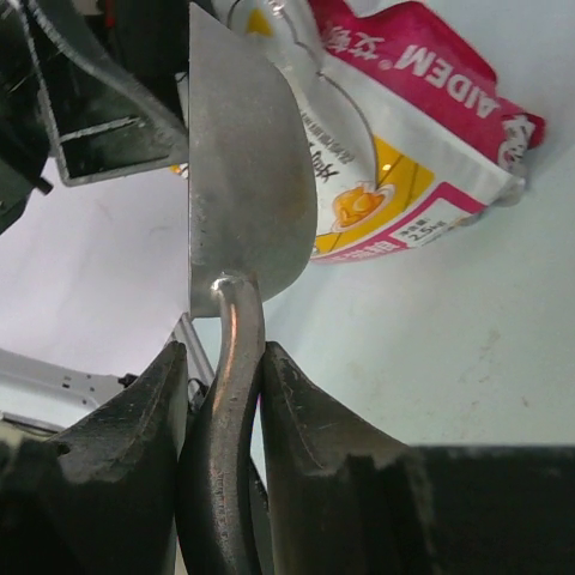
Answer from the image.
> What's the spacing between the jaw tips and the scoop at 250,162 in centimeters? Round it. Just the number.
6
